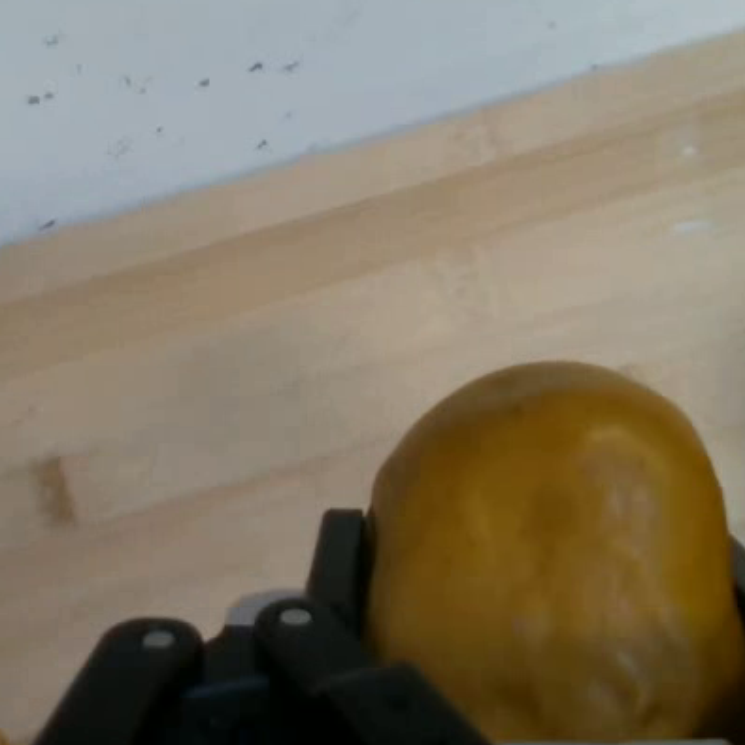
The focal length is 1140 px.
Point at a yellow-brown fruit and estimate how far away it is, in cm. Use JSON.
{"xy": [564, 557], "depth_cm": 14.3}
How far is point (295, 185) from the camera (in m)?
0.340
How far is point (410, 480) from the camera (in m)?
0.160
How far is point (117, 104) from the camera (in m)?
0.382
